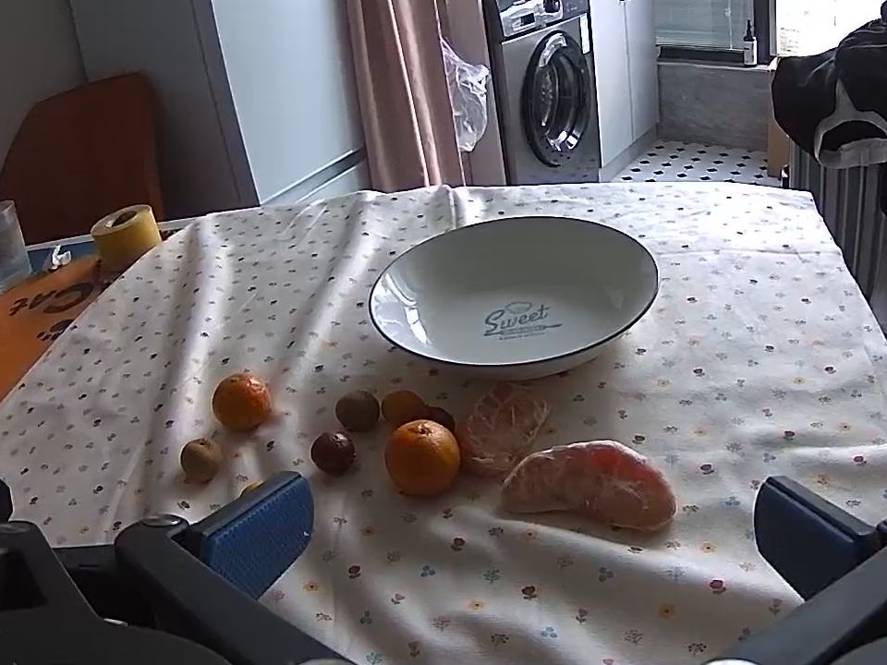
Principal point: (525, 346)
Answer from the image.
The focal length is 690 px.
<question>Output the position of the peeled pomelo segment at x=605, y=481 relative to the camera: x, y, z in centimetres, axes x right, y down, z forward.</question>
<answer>[3.7, 8.1, 33.2]</answer>
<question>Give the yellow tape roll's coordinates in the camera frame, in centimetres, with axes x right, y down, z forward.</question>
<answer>[-43.7, -8.7, 64.5]</answer>
